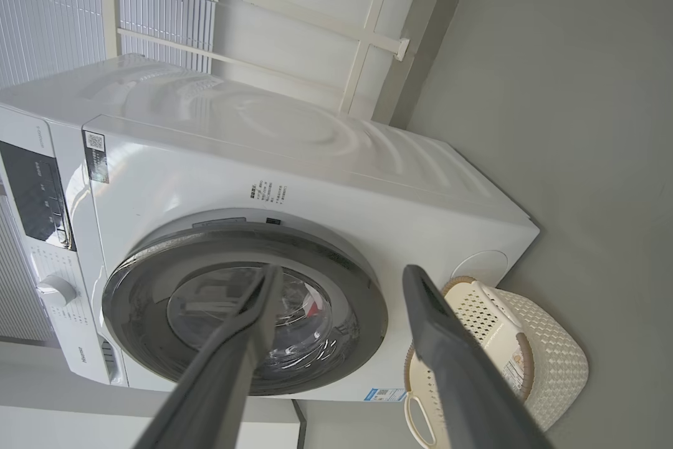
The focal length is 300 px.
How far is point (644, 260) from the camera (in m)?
0.359
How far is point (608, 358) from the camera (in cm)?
38.0
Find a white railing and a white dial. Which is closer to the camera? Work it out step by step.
White railing: at (359, 33), depth ≈ 99.0 cm
White dial: at (55, 289), depth ≈ 46.9 cm
Compare the depths: 46.9 < 99.0
Closer: white dial
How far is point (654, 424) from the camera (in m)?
0.318
